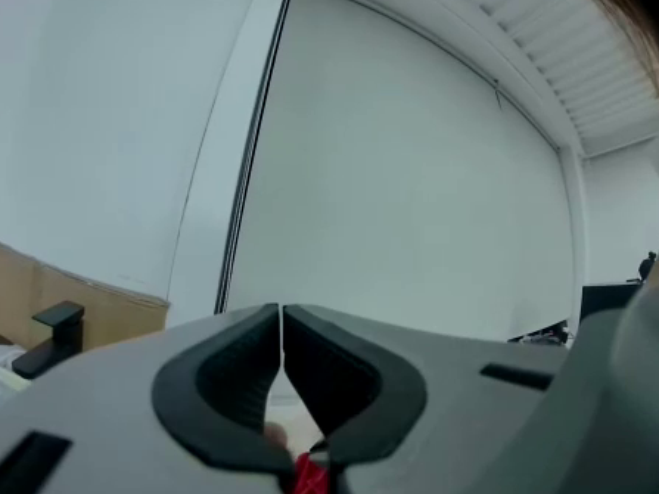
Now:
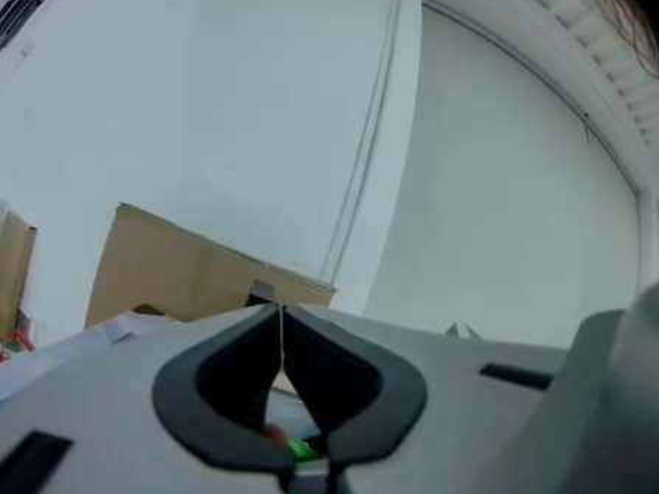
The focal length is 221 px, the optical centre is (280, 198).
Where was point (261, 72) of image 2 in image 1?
[96, 70]
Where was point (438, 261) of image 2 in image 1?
[330, 251]
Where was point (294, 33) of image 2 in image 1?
[138, 23]
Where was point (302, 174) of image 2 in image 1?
[125, 174]
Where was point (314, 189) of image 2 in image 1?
[138, 189]
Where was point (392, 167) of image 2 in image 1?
[229, 150]
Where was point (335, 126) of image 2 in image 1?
[165, 114]
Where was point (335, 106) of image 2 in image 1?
[167, 93]
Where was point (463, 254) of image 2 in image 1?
[361, 238]
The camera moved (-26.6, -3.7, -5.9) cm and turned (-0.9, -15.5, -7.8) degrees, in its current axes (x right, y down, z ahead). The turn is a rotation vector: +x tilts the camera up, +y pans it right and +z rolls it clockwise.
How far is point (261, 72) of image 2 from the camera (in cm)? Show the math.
Match in image 1: (96, 70)
Lens distortion: too large to triangulate
Estimated depth ≈ 63.6 cm
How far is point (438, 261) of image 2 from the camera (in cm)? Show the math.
Match in image 1: (330, 251)
Lens distortion: too large to triangulate
Estimated depth ≈ 71.8 cm
